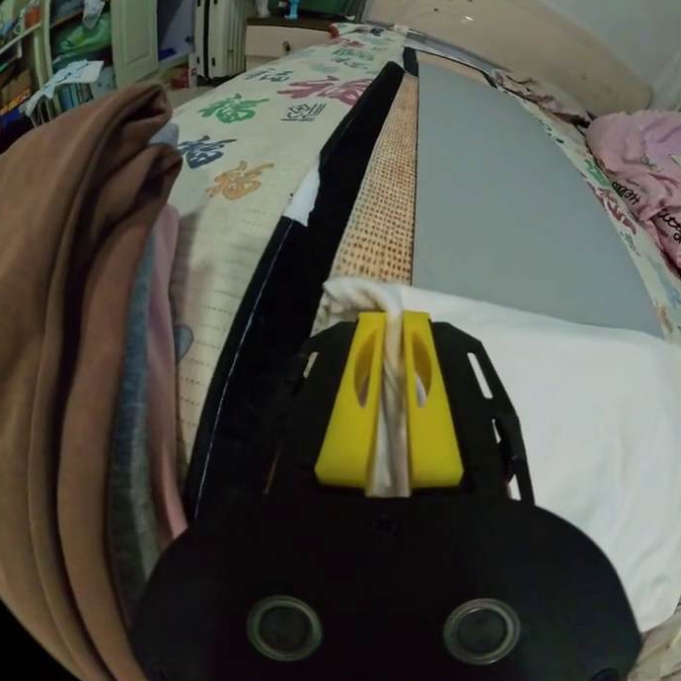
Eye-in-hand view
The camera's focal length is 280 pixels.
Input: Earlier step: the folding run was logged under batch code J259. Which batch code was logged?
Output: Batch code J259
Input: Find the distance between the surface at (447, 103) and the camera. Answer in a sentence.
Output: It's about 0.568 meters away.
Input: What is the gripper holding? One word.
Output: Cloth
Input: Tell me how far into the scene the surface at (460, 184) sits, measured from the camera. Tell me briefly.
Output: 0.366 meters from the camera.
Input: Has the surface at (591, 235) got more than 0.2 meters of space between it and the camera? True or false?
Output: True
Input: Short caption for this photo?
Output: Gripper handling white cloth on a bed
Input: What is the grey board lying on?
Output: The grey board is lying on the bed.
